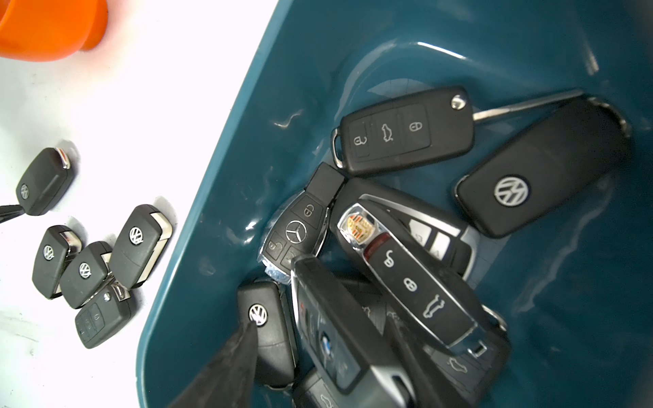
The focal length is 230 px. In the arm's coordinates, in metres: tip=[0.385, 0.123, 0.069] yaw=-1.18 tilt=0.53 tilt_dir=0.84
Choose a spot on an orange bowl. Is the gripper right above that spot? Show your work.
Orange bowl: pixel (46, 29)
Where the gripper would land: (338, 289)
Gap right in the image ≈ -0.192 m
Gap up in the image ≈ 0.159 m
Image right, in the arm's axes = (cos(yaw), sin(yaw)) = (cos(-1.18), sin(-1.18)) = (0.381, -0.925)
Image up, in the arm's axes = (-sin(yaw), cos(yaw)) = (0.925, 0.381)
Move = gap right · image right + gap up · image up = -0.192 · (0.381, -0.925) + 0.159 · (0.925, 0.381) = (0.074, 0.238) m
Target = tip + move = (0.385, 0.123) + (0.074, 0.238) = (0.459, 0.361) m
Length of the move = √(0.074² + 0.238²) = 0.249 m
Lined up (within 0.02 m)? 0.249 ≥ 0.02, so no
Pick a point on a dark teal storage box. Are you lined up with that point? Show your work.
Dark teal storage box: pixel (345, 54)
Where the gripper would land: (338, 289)
Gap right in the image ≈ 0.006 m
Gap up in the image ≈ 0.127 m
Image right, in the arm's axes = (cos(yaw), sin(yaw)) = (cos(-1.18), sin(-1.18)) = (0.381, -0.925)
Image up, in the arm's axes = (-sin(yaw), cos(yaw)) = (0.925, 0.381)
Move = gap right · image right + gap up · image up = 0.006 · (0.381, -0.925) + 0.127 · (0.925, 0.381) = (0.120, 0.043) m
Target = tip + move = (0.385, 0.123) + (0.120, 0.043) = (0.505, 0.166) m
Length of the move = √(0.120² + 0.043²) = 0.127 m
Lined up (within 0.02 m)? 0.127 ≥ 0.02, so no
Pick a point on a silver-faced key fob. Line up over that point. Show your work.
Silver-faced key fob: pixel (146, 233)
Where the gripper would land: (338, 289)
Gap right in the image ≈ -0.145 m
Gap up in the image ≈ 0.029 m
Image right, in the arm's axes = (cos(yaw), sin(yaw)) = (cos(-1.18), sin(-1.18)) = (0.381, -0.925)
Image up, in the arm's axes = (-sin(yaw), cos(yaw)) = (0.925, 0.381)
Move = gap right · image right + gap up · image up = -0.145 · (0.381, -0.925) + 0.029 · (0.925, 0.381) = (-0.028, 0.145) m
Target = tip + move = (0.385, 0.123) + (-0.028, 0.145) = (0.357, 0.268) m
Length of the move = √((-0.028)² + 0.145²) = 0.148 m
Lined up before moving (within 0.02 m)? 0.148 ≥ 0.02, so no
